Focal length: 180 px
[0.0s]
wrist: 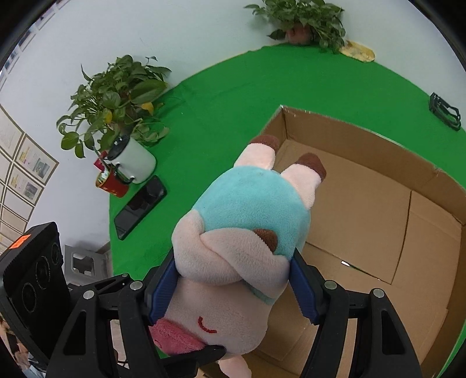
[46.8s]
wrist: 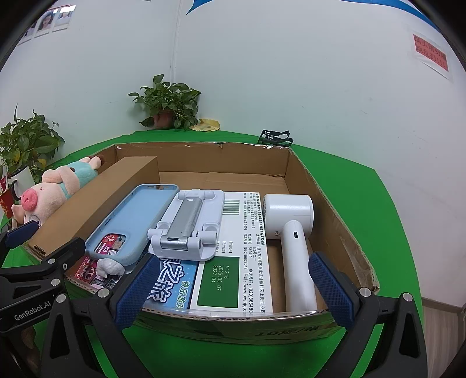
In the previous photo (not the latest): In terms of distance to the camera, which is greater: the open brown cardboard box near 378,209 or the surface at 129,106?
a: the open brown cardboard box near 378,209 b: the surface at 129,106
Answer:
b: the surface at 129,106
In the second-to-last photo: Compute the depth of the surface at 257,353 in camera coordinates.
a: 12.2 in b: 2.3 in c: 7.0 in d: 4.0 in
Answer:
c: 7.0 in
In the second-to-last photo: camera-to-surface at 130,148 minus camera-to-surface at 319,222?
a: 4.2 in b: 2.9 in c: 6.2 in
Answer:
a: 4.2 in
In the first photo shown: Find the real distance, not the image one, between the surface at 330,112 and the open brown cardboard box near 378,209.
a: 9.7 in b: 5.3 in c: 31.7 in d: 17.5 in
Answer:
a: 9.7 in
